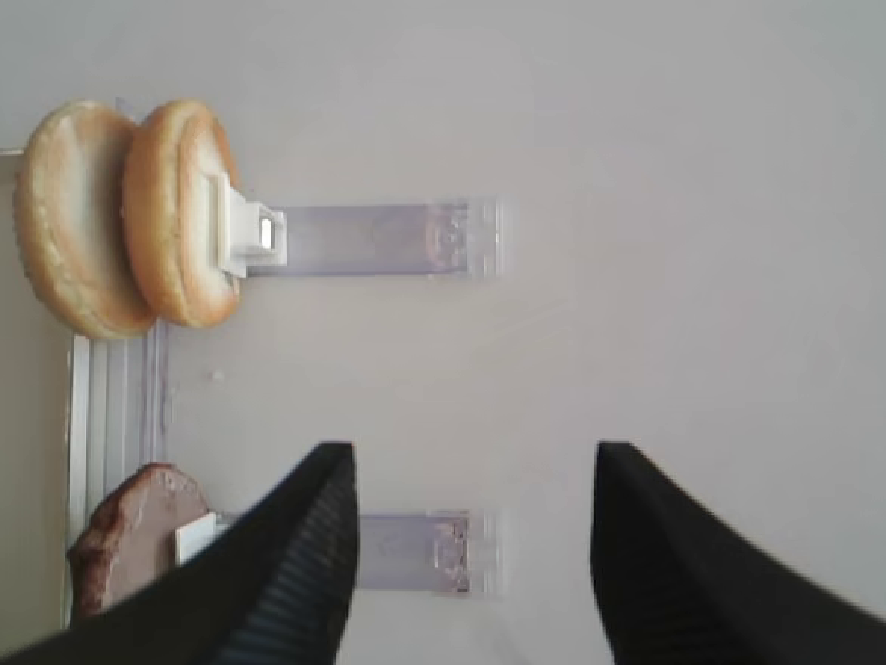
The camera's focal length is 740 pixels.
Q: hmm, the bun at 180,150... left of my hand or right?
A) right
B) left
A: B
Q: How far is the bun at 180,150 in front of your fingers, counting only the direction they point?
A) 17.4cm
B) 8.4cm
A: A
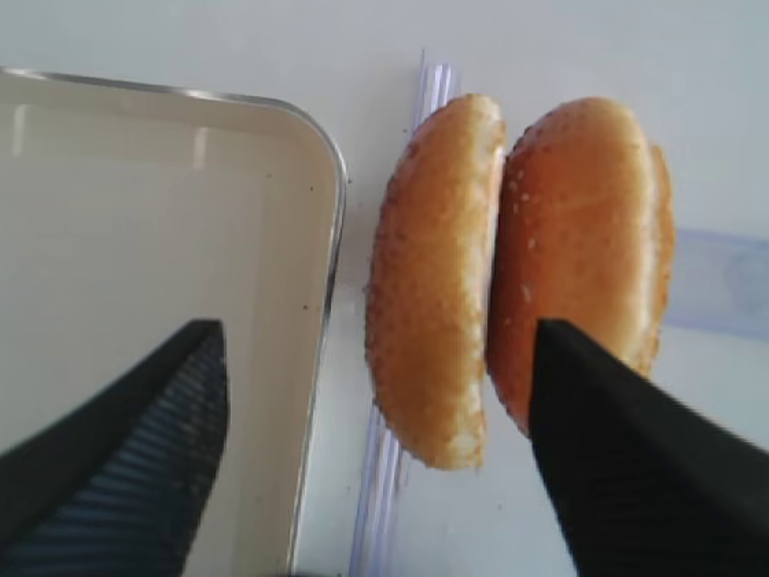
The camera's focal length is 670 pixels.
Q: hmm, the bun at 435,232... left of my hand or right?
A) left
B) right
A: B
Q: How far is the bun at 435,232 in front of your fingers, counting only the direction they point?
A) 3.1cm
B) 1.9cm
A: B
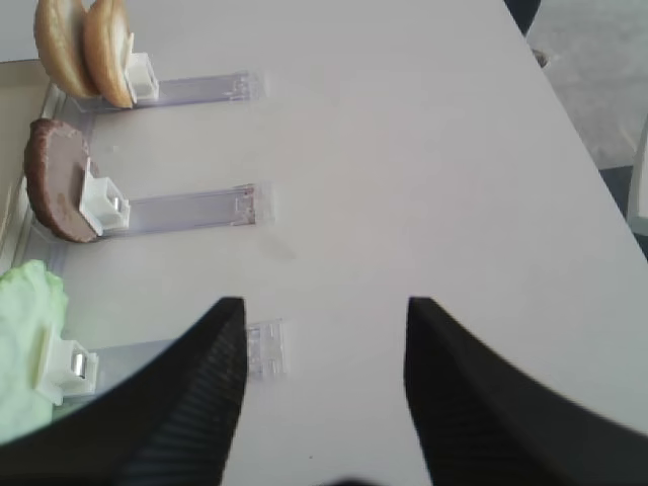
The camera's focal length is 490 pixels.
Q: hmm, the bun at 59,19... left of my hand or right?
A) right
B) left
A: B
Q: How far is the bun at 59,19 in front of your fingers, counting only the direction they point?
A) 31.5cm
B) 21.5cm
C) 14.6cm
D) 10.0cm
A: A
